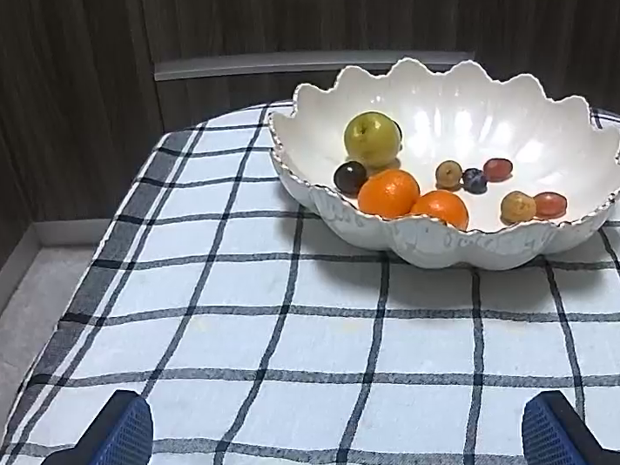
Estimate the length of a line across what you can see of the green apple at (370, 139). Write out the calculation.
Real size ≈ 4.8 cm
Edges: (343, 139), (400, 139)
Apparent size = 400 − 343 = 57 px
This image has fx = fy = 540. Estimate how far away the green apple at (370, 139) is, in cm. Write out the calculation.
Depth = focal length × real size ÷ apparent size = 540 × 4.8 ÷ 57 = 45.5 cm
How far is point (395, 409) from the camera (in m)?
0.276
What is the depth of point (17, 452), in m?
0.239
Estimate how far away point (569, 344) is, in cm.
30.6
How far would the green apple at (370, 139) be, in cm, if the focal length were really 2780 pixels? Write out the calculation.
Depth = focal length × real size ÷ apparent size = 2780 × 4.8 ÷ 57 = 234.1 cm
